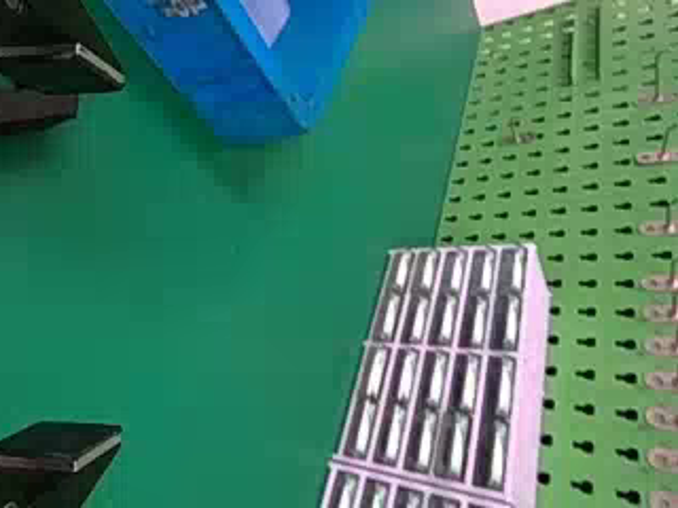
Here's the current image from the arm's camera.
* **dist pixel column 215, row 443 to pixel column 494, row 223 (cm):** 64.2
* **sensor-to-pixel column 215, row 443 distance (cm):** 42.9
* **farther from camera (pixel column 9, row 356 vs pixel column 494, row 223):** pixel column 494, row 223
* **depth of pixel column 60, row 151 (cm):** 32.0
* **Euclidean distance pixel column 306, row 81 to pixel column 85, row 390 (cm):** 31.7
